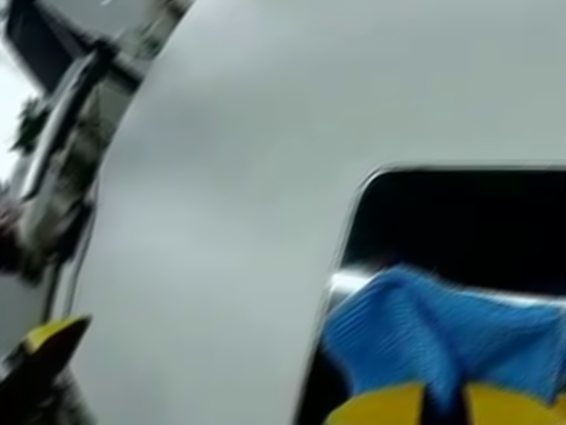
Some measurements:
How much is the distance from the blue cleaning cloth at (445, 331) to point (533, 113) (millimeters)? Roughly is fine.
109 millimeters
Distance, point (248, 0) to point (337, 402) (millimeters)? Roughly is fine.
491 millimeters
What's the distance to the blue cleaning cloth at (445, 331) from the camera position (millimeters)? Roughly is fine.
109 millimeters
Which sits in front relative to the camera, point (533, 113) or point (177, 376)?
point (533, 113)
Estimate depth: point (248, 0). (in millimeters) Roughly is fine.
495 millimeters
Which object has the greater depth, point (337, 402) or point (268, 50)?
point (268, 50)
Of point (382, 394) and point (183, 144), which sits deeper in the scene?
point (183, 144)
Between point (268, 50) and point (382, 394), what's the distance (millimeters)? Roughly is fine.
335 millimeters
